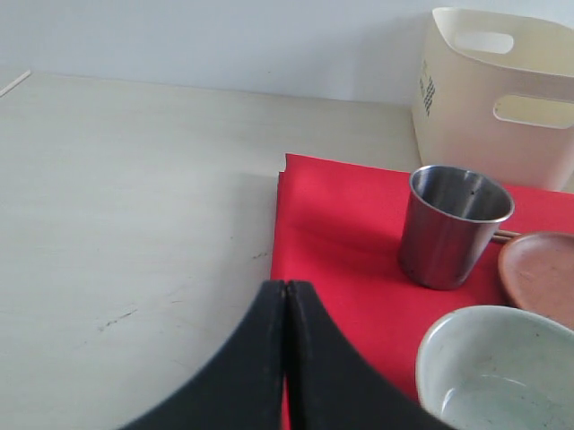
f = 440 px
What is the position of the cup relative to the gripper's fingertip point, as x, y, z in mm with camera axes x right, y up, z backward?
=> [144, 21, -255]
